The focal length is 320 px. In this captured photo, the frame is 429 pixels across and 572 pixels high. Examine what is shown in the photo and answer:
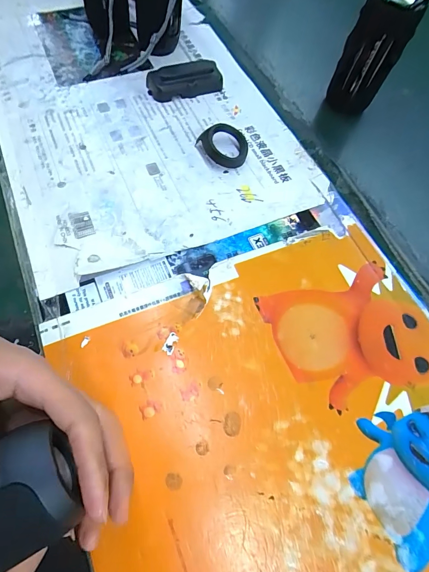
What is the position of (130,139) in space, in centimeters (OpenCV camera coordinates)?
(-11.1, -19.4, 42.4)

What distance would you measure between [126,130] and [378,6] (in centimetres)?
33.5

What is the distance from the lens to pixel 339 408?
0.30m

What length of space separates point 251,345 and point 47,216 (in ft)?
0.87

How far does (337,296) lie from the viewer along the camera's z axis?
35.2 centimetres

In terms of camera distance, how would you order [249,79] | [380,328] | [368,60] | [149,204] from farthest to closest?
[249,79], [368,60], [149,204], [380,328]

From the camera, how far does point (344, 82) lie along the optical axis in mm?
472

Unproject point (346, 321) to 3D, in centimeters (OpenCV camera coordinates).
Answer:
(13.3, 3.6, 34.0)

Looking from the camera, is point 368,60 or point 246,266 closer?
point 246,266

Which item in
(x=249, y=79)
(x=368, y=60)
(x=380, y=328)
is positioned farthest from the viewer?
(x=249, y=79)

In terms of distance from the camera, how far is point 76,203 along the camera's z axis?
1.211 ft

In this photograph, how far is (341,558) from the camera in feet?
0.83

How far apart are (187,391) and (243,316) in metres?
0.09

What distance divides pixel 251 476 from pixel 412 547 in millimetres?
131

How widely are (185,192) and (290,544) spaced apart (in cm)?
35.6

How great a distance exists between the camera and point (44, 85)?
452mm

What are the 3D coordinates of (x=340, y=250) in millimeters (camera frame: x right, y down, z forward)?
(141, -40, 378)

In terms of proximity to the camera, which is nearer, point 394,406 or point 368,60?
point 394,406

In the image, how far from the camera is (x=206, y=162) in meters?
0.42

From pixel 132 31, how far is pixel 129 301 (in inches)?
19.42

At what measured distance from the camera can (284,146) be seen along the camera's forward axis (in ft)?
1.47

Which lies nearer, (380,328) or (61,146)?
(380,328)

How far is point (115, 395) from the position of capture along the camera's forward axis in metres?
0.28
